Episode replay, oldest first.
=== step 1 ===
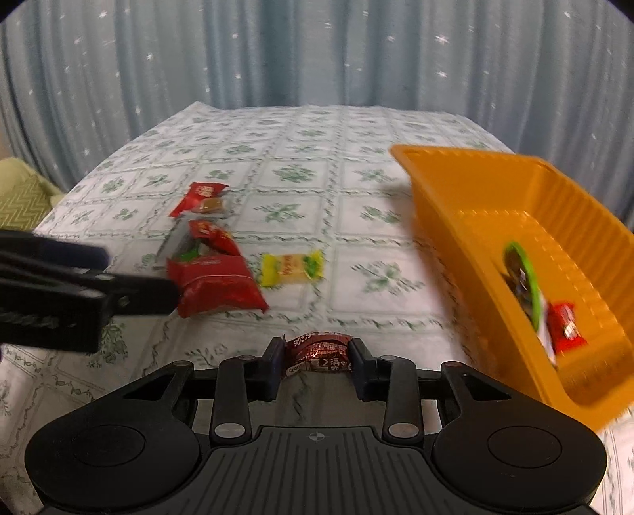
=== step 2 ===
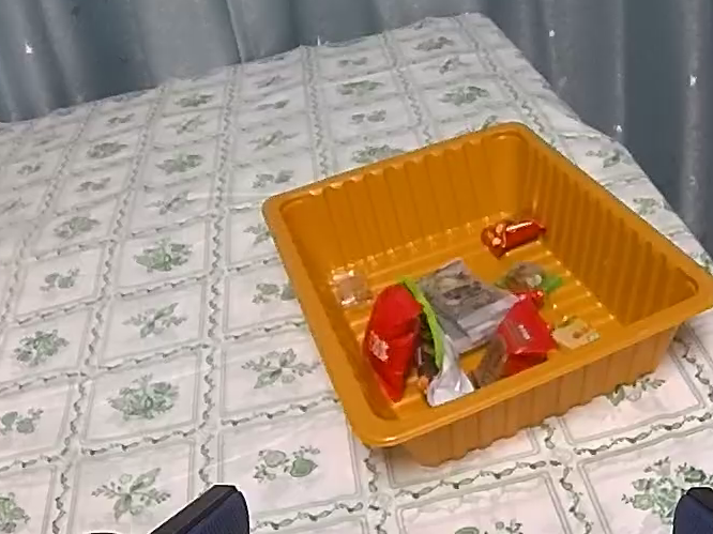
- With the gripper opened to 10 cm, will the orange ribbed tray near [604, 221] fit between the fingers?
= No.
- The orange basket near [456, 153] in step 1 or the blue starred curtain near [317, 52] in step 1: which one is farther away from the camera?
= blue starred curtain
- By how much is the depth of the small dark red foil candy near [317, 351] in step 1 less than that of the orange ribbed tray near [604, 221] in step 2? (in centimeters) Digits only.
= 39.2
